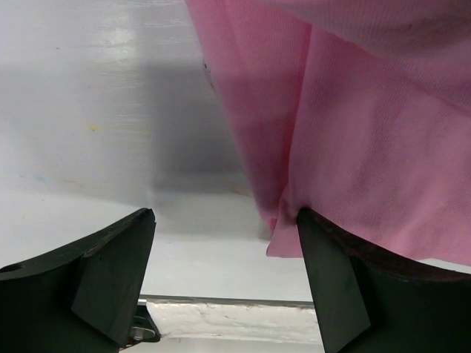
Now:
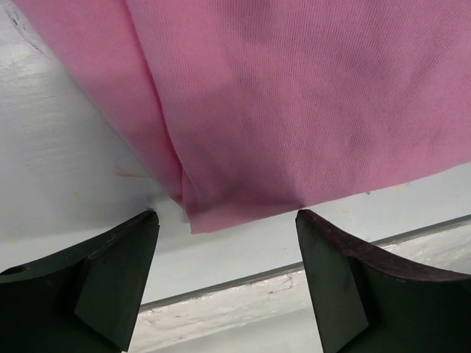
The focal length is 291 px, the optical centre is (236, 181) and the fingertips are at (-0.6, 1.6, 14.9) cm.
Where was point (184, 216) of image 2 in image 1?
[264, 233]
